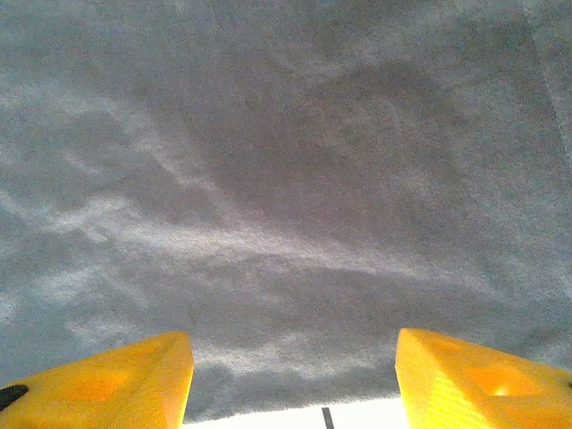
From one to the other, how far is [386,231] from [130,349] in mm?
107

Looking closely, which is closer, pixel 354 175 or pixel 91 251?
pixel 354 175

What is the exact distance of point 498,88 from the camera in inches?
5.13

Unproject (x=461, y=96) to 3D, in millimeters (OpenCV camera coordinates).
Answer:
(67, -46, 134)

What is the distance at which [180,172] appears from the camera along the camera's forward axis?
0.168 m

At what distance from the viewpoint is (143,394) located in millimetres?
66

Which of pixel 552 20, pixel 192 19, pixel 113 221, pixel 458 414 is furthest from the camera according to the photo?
pixel 113 221

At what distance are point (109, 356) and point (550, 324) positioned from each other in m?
0.157

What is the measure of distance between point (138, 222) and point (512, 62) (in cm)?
17.6

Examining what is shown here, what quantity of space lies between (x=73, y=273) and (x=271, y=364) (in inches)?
4.73

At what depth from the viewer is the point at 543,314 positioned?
5.47 inches

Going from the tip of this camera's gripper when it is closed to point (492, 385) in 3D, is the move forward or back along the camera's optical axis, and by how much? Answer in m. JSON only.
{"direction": "back", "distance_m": 0.022}

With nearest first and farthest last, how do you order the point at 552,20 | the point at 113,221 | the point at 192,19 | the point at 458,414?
the point at 458,414
the point at 552,20
the point at 192,19
the point at 113,221

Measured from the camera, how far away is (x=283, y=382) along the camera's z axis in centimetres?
17.3

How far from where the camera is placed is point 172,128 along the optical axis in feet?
0.542

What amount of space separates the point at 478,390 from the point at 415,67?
0.117 meters

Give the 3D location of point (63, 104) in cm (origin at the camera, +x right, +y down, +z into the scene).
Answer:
(-11.3, -5.8, 17.8)

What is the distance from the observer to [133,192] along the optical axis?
17.6 cm

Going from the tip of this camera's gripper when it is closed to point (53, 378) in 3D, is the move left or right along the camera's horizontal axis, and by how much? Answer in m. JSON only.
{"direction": "left", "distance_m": 0.047}

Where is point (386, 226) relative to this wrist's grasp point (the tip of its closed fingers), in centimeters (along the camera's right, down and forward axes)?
(4.0, -3.1, 5.6)

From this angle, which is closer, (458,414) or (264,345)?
(458,414)

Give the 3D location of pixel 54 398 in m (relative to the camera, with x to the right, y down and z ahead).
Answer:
(-0.041, 0.032, 0.062)

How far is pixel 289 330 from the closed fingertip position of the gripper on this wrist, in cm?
7.7

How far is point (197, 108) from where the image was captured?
0.161 metres

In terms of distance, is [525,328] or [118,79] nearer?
[525,328]

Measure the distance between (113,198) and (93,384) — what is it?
12.7cm

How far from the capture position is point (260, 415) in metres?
0.180
